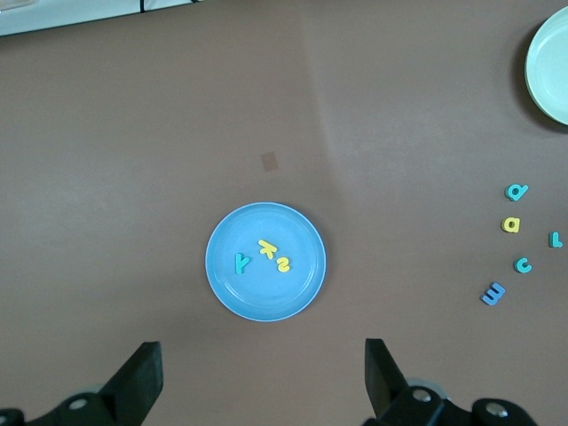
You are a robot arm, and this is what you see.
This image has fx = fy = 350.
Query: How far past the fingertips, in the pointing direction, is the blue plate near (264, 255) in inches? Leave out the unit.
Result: 16.3
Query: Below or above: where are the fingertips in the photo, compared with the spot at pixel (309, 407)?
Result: above
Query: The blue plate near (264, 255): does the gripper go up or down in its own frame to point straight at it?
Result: down
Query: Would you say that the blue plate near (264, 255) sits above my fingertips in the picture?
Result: yes
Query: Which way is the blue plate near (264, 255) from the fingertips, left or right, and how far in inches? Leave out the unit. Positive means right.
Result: -1.1
